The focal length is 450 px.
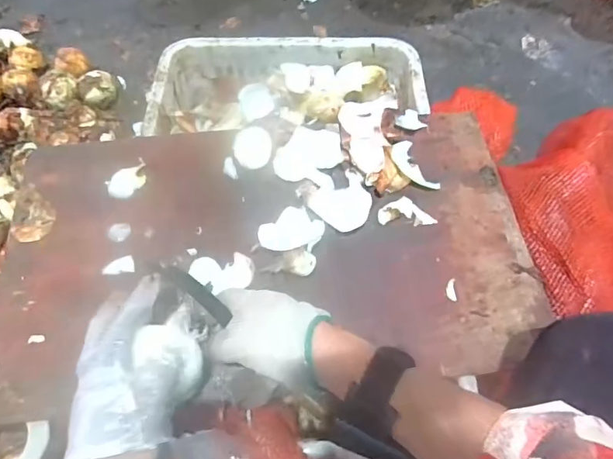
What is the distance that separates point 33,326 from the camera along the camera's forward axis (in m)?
0.425

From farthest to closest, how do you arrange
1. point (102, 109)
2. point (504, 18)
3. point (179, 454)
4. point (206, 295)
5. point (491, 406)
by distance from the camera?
point (504, 18) > point (102, 109) > point (206, 295) > point (179, 454) > point (491, 406)

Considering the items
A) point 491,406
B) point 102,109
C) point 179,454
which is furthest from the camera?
point 102,109

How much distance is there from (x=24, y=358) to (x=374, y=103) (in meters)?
0.457

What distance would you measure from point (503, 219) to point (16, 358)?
501mm

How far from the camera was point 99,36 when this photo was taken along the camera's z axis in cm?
98.3

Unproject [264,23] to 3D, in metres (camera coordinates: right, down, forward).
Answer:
(-0.102, -0.504, 1.086)

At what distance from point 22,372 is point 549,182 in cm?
56.9

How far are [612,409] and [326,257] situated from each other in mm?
250

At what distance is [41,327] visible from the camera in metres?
0.428

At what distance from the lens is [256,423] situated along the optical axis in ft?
1.306

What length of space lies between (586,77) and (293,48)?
721mm

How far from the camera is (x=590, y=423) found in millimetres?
279

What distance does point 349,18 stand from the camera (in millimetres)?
1056

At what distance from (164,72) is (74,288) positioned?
0.992 feet

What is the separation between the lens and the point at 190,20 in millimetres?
1071

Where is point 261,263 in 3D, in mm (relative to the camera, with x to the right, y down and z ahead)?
(-45, 34, 453)

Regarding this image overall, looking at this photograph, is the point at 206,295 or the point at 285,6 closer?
the point at 206,295

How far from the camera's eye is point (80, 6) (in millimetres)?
988

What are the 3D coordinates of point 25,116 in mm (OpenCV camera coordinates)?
(-511, -205, 798)

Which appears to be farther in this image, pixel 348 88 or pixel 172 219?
pixel 348 88

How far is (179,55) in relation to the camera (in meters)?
0.625

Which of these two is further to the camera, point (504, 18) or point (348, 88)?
point (504, 18)
